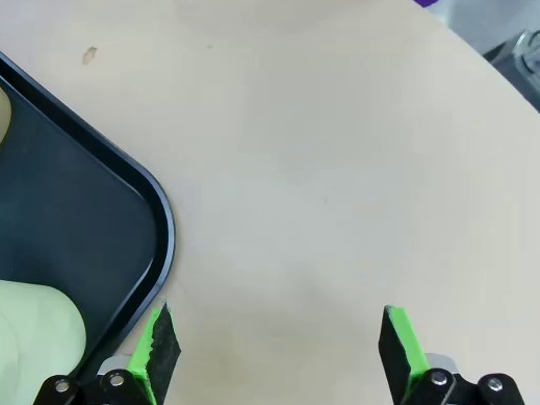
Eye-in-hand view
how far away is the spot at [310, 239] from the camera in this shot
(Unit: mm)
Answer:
256
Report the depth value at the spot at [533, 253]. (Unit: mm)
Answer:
279
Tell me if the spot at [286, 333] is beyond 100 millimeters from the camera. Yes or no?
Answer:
Yes.
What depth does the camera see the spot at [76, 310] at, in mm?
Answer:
220
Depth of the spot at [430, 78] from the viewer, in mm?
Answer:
295
